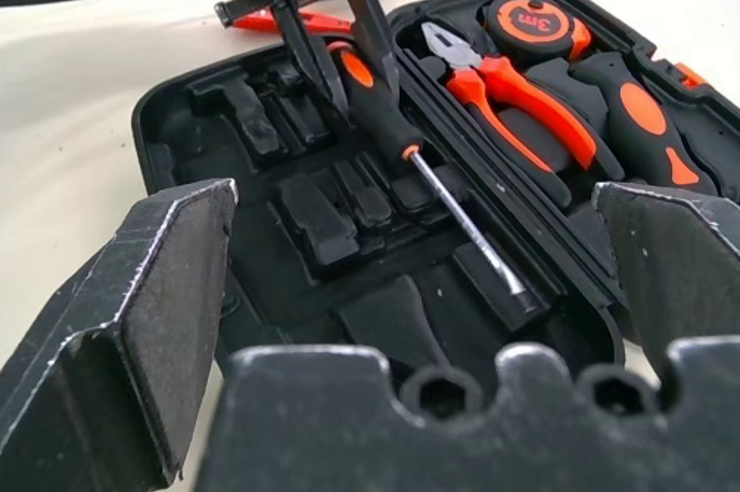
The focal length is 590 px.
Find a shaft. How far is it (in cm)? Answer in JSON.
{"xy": [466, 223], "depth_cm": 27.0}
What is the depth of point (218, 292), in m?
0.09
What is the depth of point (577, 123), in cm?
30.6
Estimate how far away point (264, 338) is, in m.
0.23
